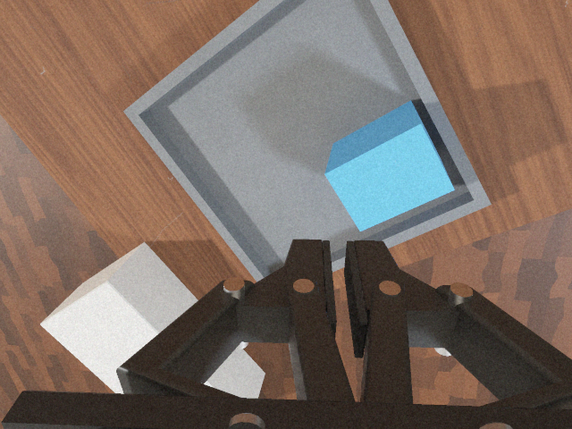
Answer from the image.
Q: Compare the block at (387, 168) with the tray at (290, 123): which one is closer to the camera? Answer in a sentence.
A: In this photo, of the block at (387, 168) and the tray at (290, 123), the one closer to the camera is the block.
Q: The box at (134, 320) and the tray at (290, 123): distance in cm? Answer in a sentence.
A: distance from the box at (134, 320) to the tray at (290, 123) is roughly 16.5 cm
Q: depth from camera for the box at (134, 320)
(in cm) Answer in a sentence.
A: The z-distance from the camera to the box at (134, 320) is 26.4 cm.
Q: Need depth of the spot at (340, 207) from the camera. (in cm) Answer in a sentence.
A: The spot at (340, 207) lies at roughly 24.9 cm from the camera.
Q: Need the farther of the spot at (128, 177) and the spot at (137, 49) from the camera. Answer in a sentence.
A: Between the spot at (128, 177) and the spot at (137, 49), the one lying at greater depth is the spot at (128, 177).
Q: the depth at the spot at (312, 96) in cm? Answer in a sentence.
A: The range from the camera to the spot at (312, 96) is 22.1 cm.
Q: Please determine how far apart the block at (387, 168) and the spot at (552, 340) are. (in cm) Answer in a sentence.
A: The straight-line distance between the block at (387, 168) and the spot at (552, 340) is 19.4 cm.
